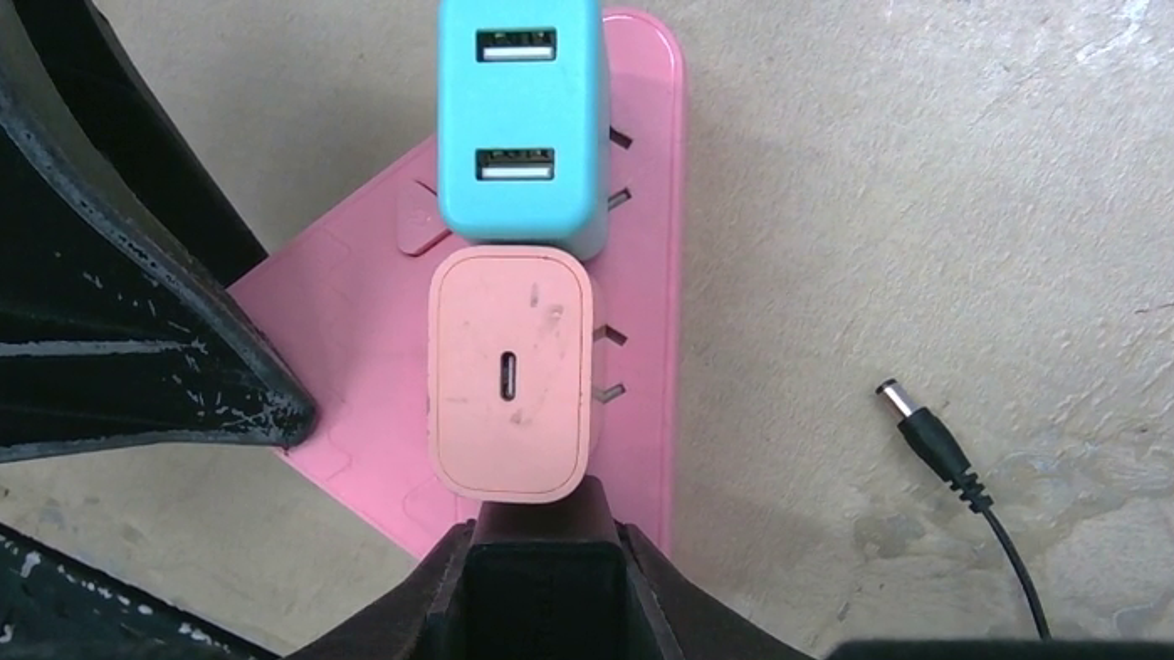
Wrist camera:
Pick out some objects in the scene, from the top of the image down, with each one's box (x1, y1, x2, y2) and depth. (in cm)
1. blue USB charger: [438, 0, 610, 259]; 11.1 cm
2. pink USB charger: [428, 245, 603, 504]; 12.0 cm

